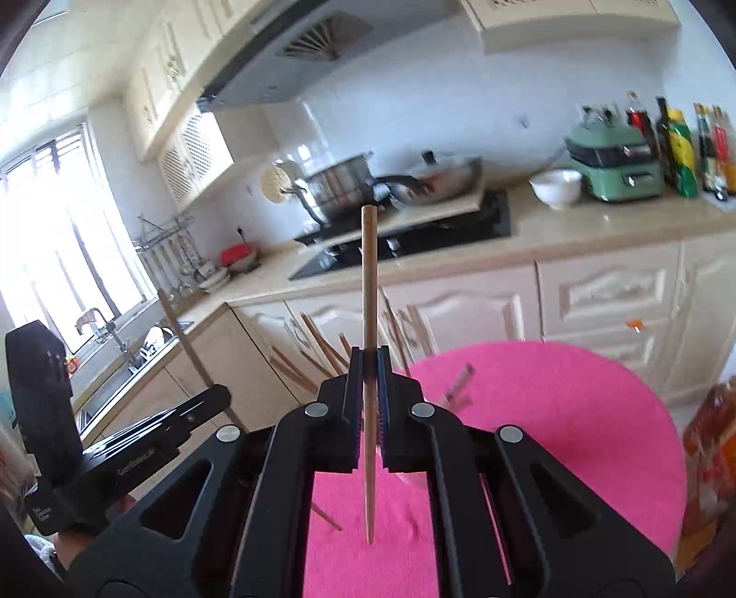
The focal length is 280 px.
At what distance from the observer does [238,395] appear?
1.152 m

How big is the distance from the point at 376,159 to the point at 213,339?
1062 millimetres

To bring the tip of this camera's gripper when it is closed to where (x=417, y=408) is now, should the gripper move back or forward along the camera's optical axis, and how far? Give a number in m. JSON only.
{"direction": "back", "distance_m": 0.054}

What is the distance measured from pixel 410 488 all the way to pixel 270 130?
1.534 metres

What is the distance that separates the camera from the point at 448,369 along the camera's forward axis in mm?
461

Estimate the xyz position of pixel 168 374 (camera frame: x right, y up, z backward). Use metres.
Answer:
(-0.807, -0.366, -0.880)

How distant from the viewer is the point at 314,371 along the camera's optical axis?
3.842ft

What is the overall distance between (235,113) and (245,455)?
1.459 meters

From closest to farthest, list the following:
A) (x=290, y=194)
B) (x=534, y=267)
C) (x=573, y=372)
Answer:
(x=573, y=372) < (x=534, y=267) < (x=290, y=194)

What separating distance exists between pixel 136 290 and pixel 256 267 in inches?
32.03

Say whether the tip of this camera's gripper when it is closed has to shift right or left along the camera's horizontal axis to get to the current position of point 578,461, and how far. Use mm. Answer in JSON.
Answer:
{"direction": "right", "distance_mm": 243}

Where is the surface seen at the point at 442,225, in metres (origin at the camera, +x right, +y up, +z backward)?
(0.220, 0.175, -0.831)

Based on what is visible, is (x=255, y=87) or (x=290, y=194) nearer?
(x=255, y=87)

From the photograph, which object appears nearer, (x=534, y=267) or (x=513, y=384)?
(x=513, y=384)

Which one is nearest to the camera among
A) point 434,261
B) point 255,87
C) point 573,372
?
point 573,372

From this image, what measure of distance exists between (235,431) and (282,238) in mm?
1685

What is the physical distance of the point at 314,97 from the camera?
108.5 centimetres

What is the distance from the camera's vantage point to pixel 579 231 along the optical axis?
1.608ft

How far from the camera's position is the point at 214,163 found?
3.689 ft

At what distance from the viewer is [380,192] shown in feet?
3.614

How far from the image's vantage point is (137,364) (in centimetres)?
98.4

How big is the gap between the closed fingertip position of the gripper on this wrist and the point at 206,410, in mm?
114

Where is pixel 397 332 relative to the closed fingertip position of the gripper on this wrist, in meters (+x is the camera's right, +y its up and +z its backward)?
(0.079, -0.109, -0.702)

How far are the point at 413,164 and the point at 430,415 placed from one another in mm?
1164

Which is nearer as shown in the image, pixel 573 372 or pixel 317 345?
pixel 573 372

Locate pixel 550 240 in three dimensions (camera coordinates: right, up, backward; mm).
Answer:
(385, 90, -513)

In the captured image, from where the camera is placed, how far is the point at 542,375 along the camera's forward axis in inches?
13.92
